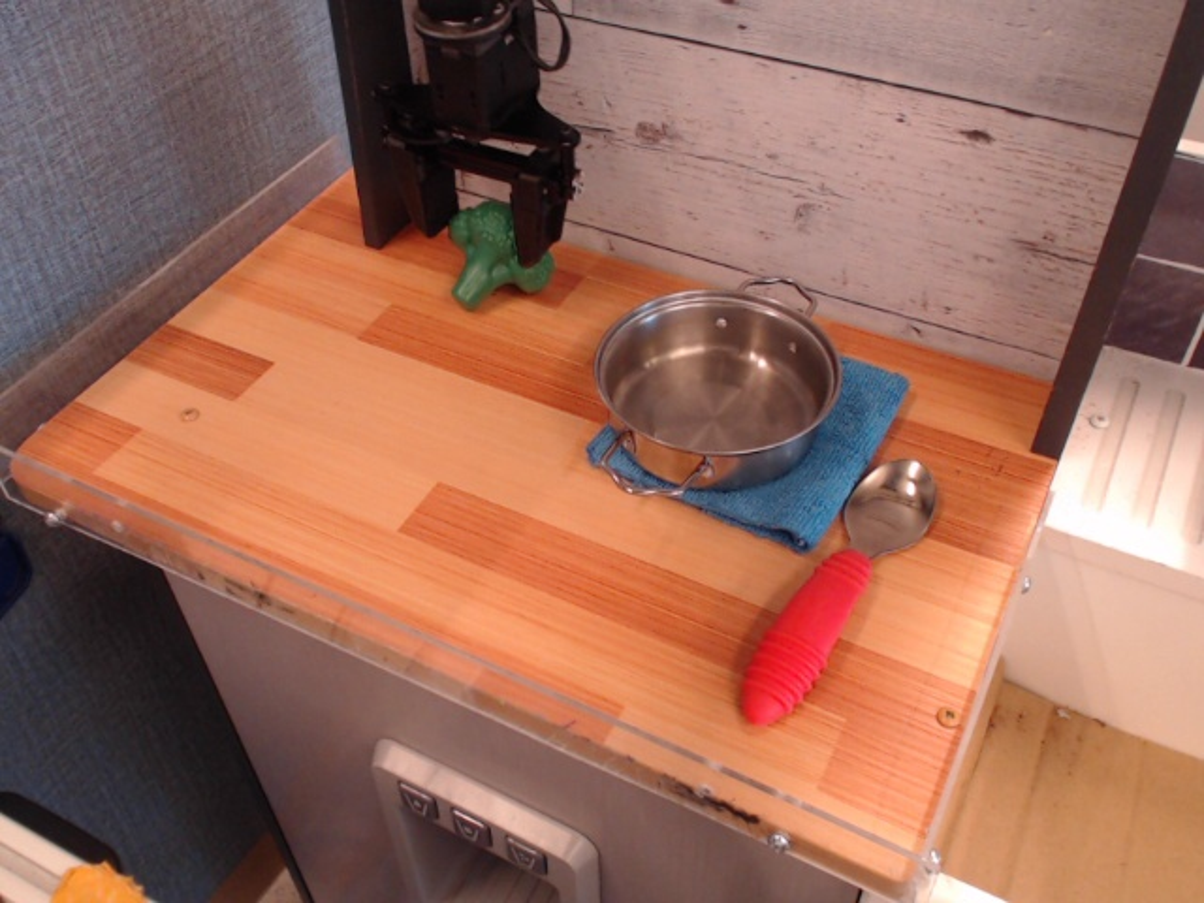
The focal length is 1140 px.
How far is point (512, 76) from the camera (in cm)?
48.8
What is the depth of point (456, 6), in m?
0.450
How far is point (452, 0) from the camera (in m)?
0.449
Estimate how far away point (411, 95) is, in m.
0.507
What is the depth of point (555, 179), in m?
0.492
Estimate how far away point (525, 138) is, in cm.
48.1
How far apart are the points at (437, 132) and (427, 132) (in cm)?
0.4
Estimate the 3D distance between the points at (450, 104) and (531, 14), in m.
0.051
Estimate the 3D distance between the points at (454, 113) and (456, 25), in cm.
4.1
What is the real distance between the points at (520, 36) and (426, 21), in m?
0.044
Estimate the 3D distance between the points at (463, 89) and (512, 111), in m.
0.028
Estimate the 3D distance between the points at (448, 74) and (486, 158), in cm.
4.3
